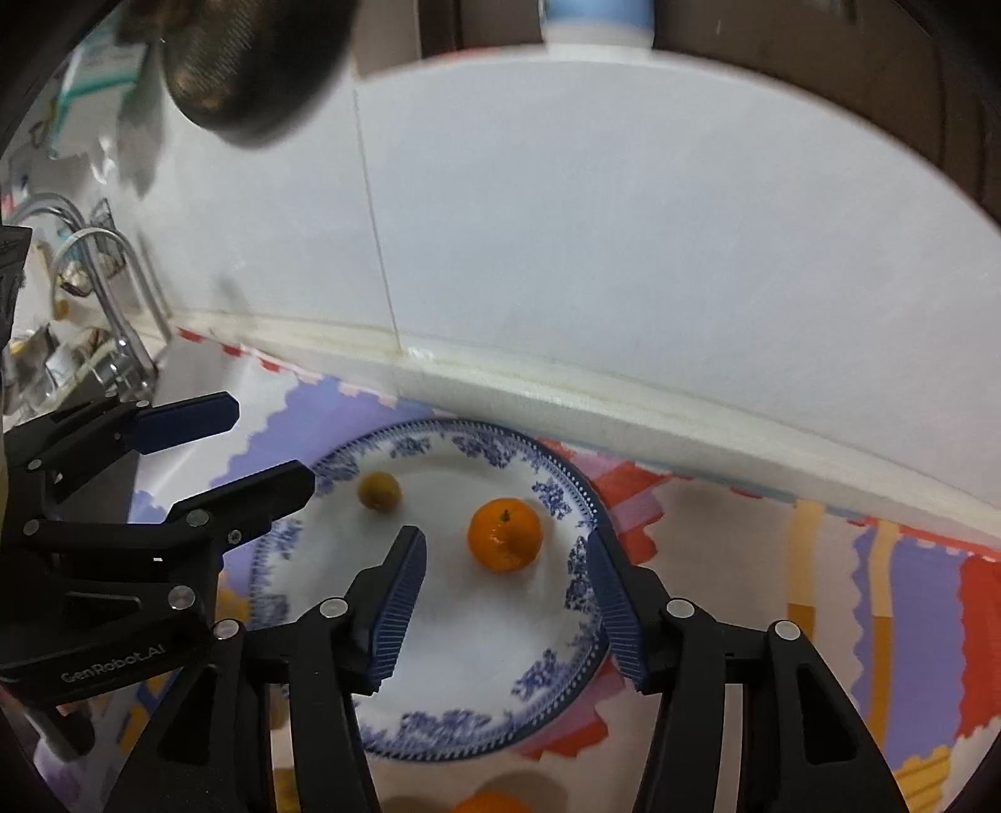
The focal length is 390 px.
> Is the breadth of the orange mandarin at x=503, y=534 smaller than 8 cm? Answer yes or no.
yes
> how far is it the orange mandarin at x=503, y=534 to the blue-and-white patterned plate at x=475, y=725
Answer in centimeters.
9.8 cm
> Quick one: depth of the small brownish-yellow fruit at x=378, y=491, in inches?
8.8 in
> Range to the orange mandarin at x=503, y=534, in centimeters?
18.9 cm
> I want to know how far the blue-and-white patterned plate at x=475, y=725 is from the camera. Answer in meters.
0.139 m
